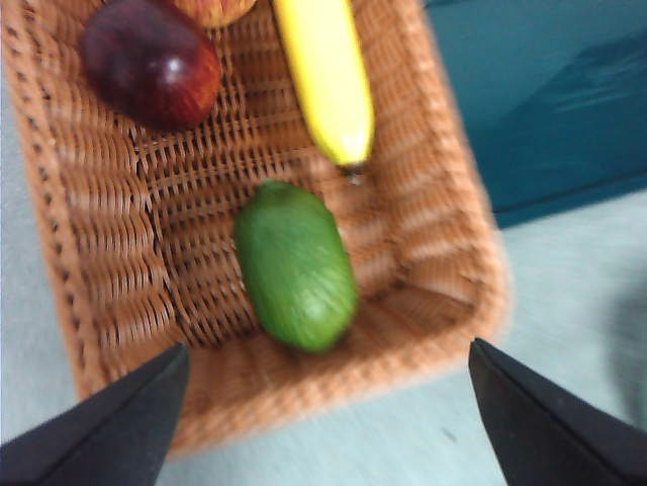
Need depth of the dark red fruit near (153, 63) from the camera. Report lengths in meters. 0.205 meters.
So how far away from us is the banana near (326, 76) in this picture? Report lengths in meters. Depth: 0.236 meters.
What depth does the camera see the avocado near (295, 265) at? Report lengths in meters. Depth: 0.205 meters.
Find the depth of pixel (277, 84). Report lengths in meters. The depth is 0.271 meters.
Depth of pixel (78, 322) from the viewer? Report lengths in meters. 0.193 meters from the camera.
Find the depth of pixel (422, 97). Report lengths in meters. 0.232 meters.
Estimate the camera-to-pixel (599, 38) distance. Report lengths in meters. It's 0.319 meters away.
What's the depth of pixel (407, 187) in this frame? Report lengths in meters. Depth: 0.251 meters.
